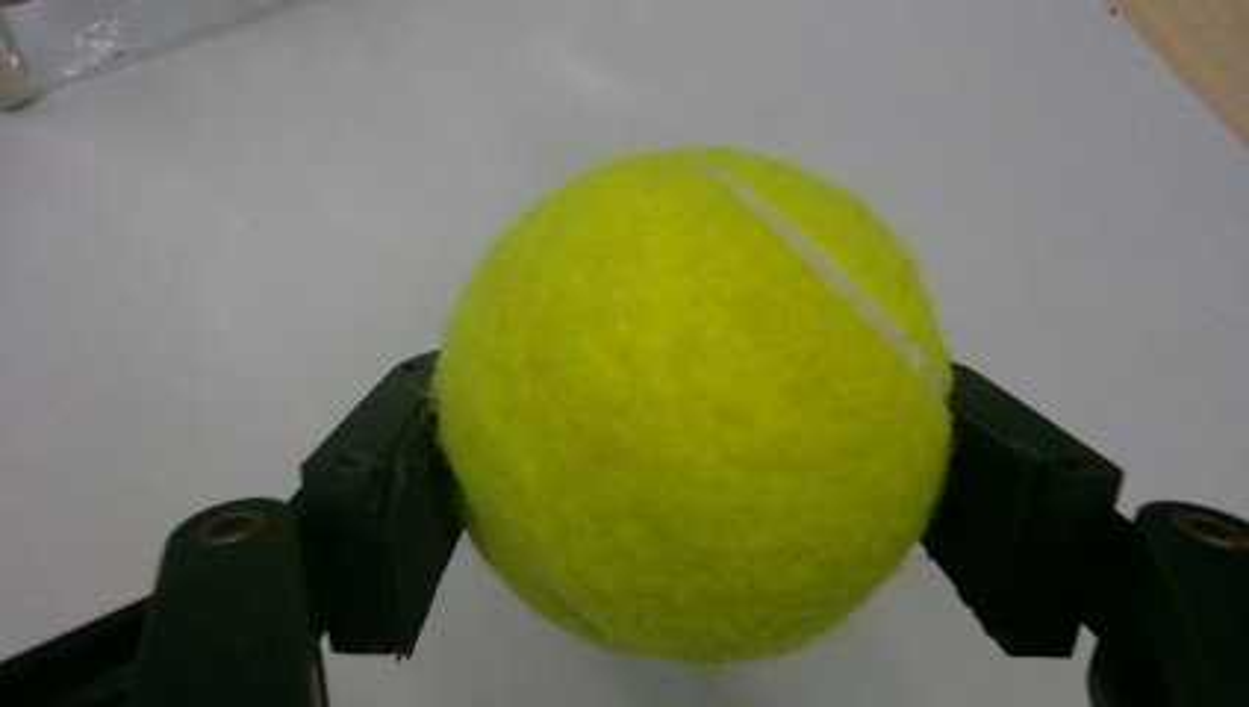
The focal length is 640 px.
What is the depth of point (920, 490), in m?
0.070
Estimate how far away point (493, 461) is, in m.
0.069
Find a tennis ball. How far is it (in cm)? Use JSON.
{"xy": [690, 375], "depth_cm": 6.2}
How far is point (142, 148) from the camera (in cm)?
18.6
